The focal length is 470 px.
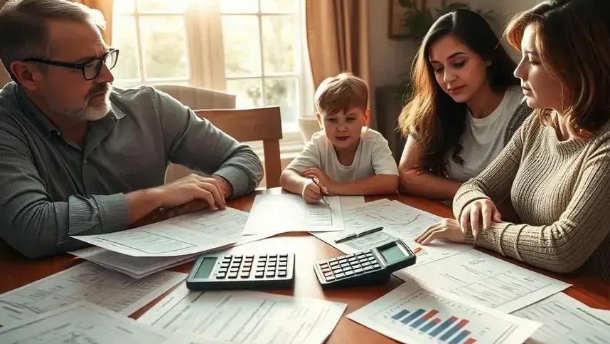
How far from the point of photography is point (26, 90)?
4.31 ft

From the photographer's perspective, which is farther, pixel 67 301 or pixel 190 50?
pixel 190 50

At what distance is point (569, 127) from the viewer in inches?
38.7

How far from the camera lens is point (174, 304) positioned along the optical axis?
31.2 inches

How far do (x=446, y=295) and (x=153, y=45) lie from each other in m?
2.71

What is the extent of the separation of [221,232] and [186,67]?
7.25 feet

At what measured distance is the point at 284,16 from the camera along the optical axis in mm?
3145

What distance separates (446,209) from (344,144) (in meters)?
0.47

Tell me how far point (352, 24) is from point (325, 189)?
197 cm

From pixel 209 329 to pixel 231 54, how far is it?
261 cm

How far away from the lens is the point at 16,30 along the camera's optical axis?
125 centimetres

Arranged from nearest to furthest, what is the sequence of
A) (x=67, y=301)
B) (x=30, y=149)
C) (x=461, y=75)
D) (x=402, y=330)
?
1. (x=402, y=330)
2. (x=67, y=301)
3. (x=30, y=149)
4. (x=461, y=75)

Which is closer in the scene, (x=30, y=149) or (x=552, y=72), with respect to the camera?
(x=552, y=72)

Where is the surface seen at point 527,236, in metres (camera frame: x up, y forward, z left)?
(-0.12, 0.89, -0.43)

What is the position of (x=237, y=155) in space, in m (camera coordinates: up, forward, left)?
(0.05, 1.55, 0.22)

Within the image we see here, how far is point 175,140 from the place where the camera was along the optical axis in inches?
61.1

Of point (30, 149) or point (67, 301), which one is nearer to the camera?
point (67, 301)

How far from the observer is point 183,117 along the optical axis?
1.55 metres

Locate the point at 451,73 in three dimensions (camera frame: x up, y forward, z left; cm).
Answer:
(32, 148, -47)

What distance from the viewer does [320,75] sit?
9.99 ft

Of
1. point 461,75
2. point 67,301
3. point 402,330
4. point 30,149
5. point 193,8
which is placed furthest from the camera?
point 193,8

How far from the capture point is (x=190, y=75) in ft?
9.98

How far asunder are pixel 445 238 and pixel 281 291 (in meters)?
0.40
